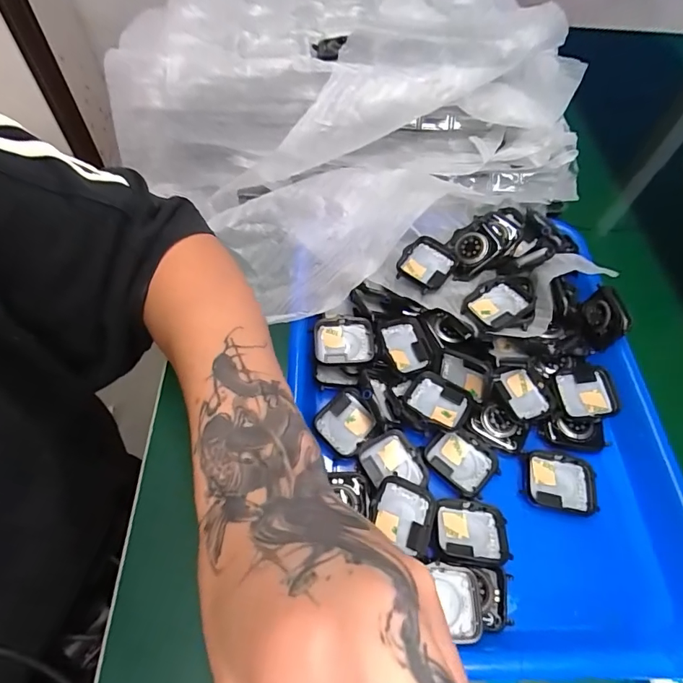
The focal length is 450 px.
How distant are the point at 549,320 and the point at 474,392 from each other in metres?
0.073

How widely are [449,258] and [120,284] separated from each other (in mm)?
232

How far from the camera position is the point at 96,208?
25.8 cm

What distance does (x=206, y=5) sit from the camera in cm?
40.9

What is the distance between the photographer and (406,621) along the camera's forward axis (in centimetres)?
11.8

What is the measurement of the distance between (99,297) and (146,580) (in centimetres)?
16.8

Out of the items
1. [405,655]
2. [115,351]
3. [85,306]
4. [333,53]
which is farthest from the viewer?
[333,53]

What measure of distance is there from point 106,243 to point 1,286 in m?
0.058

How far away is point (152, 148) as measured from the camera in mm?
356

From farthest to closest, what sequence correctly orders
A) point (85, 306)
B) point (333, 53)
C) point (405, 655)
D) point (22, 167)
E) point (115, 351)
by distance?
1. point (333, 53)
2. point (115, 351)
3. point (85, 306)
4. point (22, 167)
5. point (405, 655)

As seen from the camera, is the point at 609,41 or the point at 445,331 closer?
the point at 445,331

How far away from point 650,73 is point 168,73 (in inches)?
31.79

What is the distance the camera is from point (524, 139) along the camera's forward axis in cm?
36.6

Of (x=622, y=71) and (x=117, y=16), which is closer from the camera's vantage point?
(x=622, y=71)

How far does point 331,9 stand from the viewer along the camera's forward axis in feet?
1.329

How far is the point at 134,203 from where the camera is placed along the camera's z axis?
0.911 ft

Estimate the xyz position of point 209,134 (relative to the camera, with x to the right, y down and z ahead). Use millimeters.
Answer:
(-107, -168, 366)

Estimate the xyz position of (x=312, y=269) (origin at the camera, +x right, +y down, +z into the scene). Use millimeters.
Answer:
(-23, -56, 354)

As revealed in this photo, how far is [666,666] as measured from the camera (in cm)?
23.0

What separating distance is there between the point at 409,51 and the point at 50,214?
0.284 m

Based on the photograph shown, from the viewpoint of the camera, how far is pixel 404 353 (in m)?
0.335

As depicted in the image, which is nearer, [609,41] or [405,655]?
[405,655]

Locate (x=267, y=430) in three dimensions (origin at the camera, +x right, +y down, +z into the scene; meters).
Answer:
(-0.032, 0.038, 0.194)
